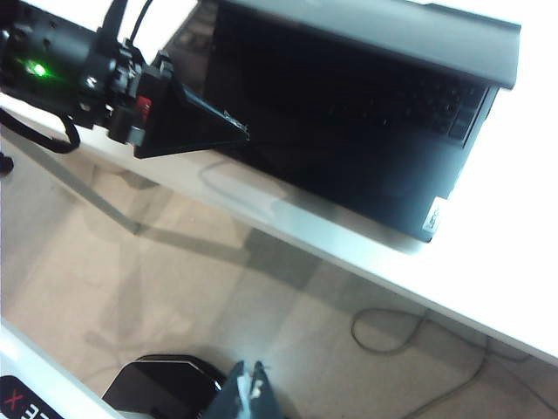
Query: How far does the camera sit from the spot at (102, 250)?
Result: 125.2 cm.
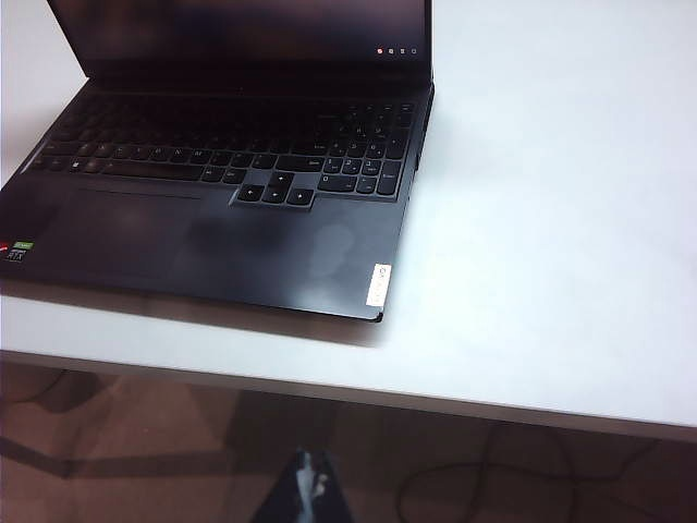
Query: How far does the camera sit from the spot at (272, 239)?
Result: 36.0 cm.
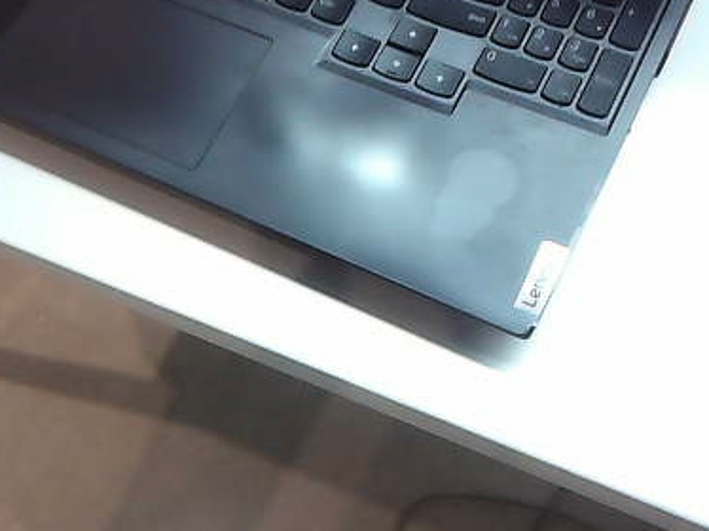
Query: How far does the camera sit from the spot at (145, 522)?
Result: 107.4 cm.
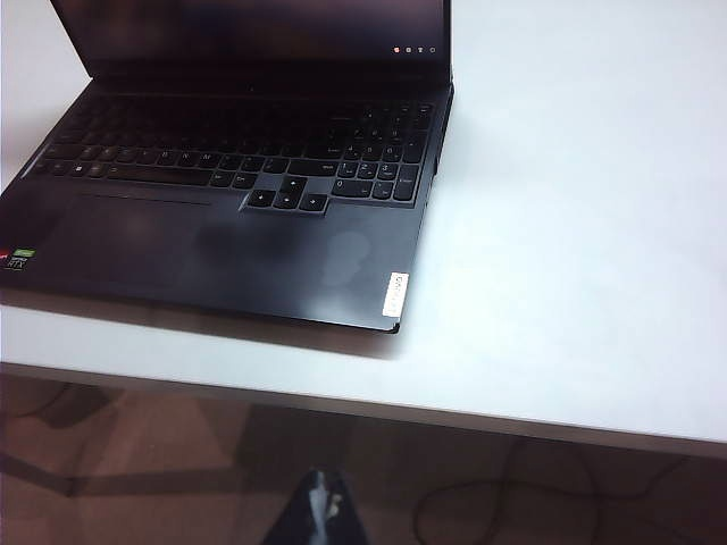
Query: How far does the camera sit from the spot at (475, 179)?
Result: 39.8 cm.
